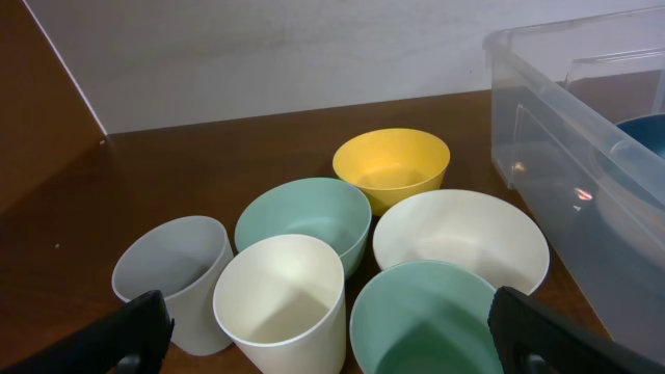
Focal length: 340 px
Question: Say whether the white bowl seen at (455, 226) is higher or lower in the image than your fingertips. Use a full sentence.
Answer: The white bowl seen at (455, 226) is higher in the image.

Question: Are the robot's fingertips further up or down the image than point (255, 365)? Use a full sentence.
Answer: The robot's fingertips are further up in the image.

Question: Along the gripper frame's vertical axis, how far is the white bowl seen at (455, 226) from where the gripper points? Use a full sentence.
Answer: For the arm to point straight at the white bowl seen at (455, 226), its up/down shift in gripper coordinates is 8.8 centimetres down.

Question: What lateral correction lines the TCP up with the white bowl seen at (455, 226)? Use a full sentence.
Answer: The sideways correction needed to align the end effector with the white bowl seen at (455, 226) is 10.7 centimetres to the right.

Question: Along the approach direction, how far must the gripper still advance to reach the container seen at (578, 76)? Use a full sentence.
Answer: The forward distance from the fingertips along the approach axis to the container seen at (578, 76) is 30.0 centimetres.

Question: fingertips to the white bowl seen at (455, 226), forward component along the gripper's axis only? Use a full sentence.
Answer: The forward distance from the fingertips along the approach axis to the white bowl seen at (455, 226) is 17.9 centimetres.

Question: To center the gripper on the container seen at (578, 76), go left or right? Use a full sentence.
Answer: Relative to the gripper, the container seen at (578, 76) is on the right.

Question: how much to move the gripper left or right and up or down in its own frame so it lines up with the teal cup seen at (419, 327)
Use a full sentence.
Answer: To line the gripper up with the teal cup seen at (419, 327) in its own frame, it should move 5.4 centimetres to the right and 10.0 centimetres down.

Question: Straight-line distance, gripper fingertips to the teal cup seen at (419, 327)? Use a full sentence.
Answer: The Euclidean distance from the gripper fingertips to the teal cup seen at (419, 327) is 14.0 centimetres.

